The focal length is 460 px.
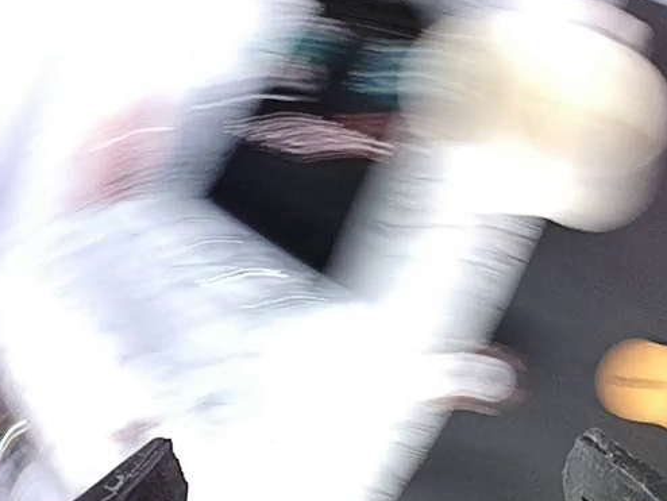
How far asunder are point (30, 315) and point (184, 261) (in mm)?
320

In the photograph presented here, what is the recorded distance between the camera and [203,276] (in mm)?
413

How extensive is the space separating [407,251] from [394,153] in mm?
78

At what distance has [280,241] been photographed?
37.5 centimetres

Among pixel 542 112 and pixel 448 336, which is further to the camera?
pixel 448 336

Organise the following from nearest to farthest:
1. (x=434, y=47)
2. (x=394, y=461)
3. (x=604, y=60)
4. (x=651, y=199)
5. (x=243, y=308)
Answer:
1. (x=604, y=60)
2. (x=651, y=199)
3. (x=394, y=461)
4. (x=434, y=47)
5. (x=243, y=308)

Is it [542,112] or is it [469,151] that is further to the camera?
[469,151]

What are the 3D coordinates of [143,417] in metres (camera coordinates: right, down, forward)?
(-0.191, 0.167, 0.415)

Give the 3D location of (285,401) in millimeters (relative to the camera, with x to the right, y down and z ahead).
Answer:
(-38, 118, 348)

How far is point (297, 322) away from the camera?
1.170 feet

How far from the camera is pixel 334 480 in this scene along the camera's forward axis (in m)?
0.315

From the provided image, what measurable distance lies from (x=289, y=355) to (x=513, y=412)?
174mm

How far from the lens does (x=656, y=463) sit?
215mm

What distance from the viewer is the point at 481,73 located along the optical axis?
289 millimetres

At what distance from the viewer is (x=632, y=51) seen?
197 mm

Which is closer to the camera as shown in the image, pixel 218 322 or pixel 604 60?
pixel 604 60

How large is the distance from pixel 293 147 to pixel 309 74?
63 mm

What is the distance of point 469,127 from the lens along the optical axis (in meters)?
0.293

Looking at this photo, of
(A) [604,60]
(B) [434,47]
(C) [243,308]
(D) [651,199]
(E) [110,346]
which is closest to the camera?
(A) [604,60]

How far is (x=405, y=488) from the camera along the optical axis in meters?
0.288

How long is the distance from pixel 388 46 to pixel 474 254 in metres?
0.179

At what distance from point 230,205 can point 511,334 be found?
26.1 cm

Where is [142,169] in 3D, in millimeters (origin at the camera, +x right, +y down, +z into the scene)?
(-201, -83, 451)
